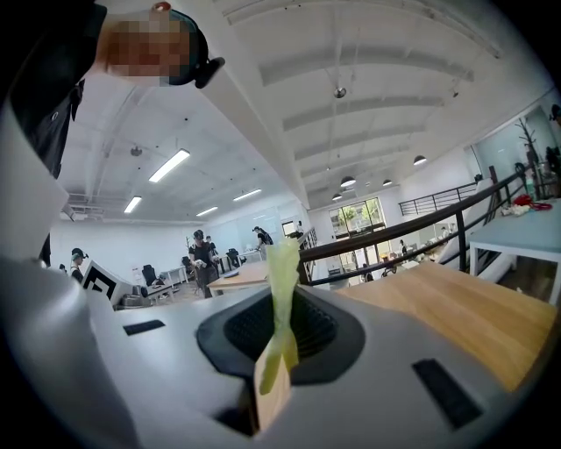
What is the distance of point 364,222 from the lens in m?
5.79

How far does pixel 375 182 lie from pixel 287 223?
462.5cm

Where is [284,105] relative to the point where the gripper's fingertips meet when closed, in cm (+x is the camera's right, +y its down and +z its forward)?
(-2.4, -254.5, 218.8)

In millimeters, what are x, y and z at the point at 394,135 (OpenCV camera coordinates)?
(3725, -2995, 3314)

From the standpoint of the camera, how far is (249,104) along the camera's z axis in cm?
80.4

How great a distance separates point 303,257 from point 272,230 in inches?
180.44

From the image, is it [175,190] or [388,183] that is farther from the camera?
[388,183]

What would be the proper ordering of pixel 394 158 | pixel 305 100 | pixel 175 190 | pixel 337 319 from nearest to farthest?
pixel 337 319
pixel 305 100
pixel 175 190
pixel 394 158

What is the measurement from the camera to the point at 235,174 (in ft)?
14.52

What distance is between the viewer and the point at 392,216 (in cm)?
520.1

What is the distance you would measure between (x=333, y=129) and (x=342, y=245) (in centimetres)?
377.6

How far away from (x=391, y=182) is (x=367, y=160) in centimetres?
186.9

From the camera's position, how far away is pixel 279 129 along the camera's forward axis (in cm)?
276.5

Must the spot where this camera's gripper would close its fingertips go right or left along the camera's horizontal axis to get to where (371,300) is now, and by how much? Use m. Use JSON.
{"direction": "right", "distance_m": 0.404}

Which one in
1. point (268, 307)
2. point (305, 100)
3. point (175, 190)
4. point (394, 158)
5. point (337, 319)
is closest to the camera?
point (337, 319)

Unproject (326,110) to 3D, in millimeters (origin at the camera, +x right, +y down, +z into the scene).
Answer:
(988, -2710, 2592)

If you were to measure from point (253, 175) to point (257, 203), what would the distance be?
4.094ft

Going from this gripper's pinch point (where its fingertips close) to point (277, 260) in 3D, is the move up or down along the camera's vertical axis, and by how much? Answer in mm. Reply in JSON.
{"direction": "up", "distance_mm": 25}

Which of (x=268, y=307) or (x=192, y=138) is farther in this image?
(x=192, y=138)

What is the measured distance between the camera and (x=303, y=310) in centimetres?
8.3

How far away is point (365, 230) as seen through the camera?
5.65m

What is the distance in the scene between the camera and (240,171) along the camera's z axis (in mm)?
4368

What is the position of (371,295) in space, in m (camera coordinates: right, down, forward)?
(0.415, 0.359, 0.532)

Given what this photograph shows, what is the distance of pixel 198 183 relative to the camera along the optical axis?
413.3 centimetres

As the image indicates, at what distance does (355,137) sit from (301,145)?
186.5 centimetres

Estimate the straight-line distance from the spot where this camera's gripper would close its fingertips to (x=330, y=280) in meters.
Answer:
0.86

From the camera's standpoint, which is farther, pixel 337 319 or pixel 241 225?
pixel 241 225
